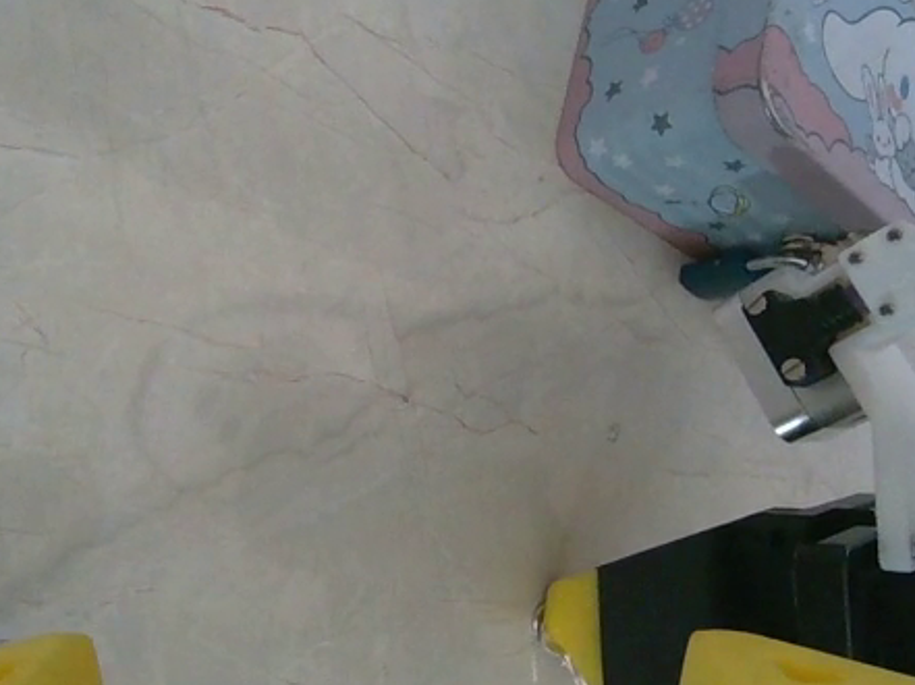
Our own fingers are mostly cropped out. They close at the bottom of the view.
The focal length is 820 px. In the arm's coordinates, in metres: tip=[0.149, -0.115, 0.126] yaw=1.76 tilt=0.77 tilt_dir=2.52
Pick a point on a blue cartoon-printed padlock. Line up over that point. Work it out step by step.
Blue cartoon-printed padlock: pixel (812, 55)
Where the gripper would land: (99, 543)
Error right in the image ≈ 0.165 m
Error up in the image ≈ 0.125 m
Image right, in the arm's axes = (cos(yaw), sin(yaw)) = (cos(1.76), sin(1.76)) = (-0.188, 0.982)
Image up, in the arm's axes = (-sin(yaw), cos(yaw)) = (-0.982, -0.188)
Move = error right × image right + error up × image up = 0.165 × (-0.188, 0.982) + 0.125 × (-0.982, -0.188) = (-0.154, 0.139) m
Goal = tip + move = (0.149, -0.115) + (-0.154, 0.139) = (-0.005, 0.024) m
Length of the move = √((-0.154)² + 0.139²) = 0.207 m
Lined up already (within 0.02 m)? 0.207 ≥ 0.02, so no
